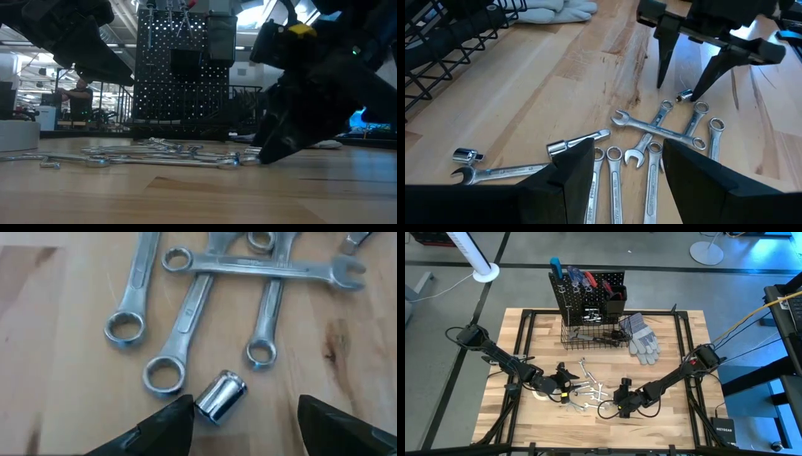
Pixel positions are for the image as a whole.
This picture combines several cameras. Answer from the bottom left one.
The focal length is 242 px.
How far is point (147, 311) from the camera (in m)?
0.121
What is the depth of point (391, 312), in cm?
13.6
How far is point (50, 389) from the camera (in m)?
0.104
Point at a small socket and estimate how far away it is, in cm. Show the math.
Position in the image: (220, 396)
Edges: (203, 415), (238, 376)
Size in pixels = √((238 − 203)² + (415 − 376)²) = 52 px
Physical size ≈ 2.2 cm
Distance = focal length × physical size / size in pixels = 242 × 2.2 / 52 = 10.2 cm
